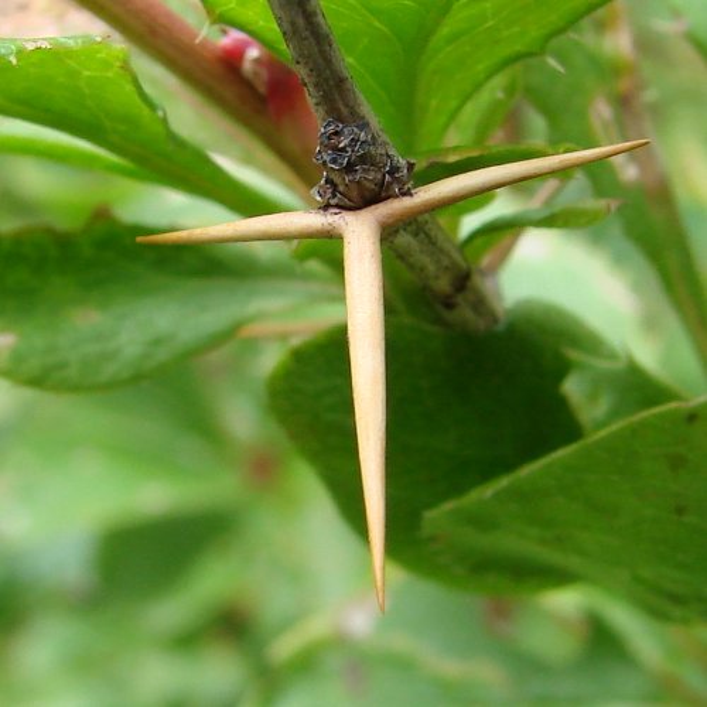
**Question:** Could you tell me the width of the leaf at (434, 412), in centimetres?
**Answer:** 1.3 centimetres

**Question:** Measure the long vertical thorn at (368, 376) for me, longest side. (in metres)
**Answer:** 0.015 metres

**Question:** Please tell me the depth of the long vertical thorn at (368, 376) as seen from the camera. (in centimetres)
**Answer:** 6.7 centimetres

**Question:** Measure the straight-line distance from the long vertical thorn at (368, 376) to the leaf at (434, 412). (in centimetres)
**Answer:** 2.2 centimetres

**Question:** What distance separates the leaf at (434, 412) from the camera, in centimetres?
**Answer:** 8.8 centimetres

